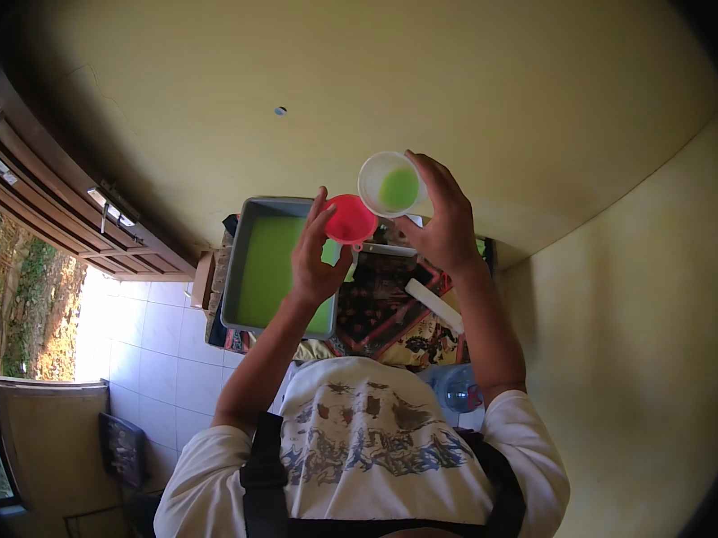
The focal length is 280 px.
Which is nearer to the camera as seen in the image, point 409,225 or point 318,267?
point 409,225

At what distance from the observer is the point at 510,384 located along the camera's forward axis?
15.31 inches

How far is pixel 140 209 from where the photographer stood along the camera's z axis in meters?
0.741

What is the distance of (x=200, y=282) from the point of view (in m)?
1.142

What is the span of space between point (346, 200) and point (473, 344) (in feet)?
0.969

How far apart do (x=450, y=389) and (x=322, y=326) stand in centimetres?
79.9

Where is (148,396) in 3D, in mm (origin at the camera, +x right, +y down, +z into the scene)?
(-1337, 818, 1233)

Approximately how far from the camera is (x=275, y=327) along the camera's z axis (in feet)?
1.337

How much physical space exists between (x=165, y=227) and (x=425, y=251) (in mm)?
1052

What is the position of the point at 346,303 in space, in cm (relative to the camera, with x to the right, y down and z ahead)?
(-3.7, 10.5, 84.2)

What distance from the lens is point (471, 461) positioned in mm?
215

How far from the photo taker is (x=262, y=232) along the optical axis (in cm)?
85.8

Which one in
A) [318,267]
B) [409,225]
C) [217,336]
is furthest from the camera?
[217,336]

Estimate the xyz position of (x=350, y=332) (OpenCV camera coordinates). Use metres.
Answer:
(-0.026, 0.191, 0.814)

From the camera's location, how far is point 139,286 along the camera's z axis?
4.748ft

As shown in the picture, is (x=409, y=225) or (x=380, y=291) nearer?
(x=409, y=225)

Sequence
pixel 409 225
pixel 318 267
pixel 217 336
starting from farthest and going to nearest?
pixel 217 336 → pixel 318 267 → pixel 409 225

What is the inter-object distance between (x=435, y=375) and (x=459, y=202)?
4.422 feet

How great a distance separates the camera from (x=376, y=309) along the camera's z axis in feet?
2.763

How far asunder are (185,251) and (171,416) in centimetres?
100.8

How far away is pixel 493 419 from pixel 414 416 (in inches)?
4.56

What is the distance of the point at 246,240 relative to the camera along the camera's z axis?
0.782m
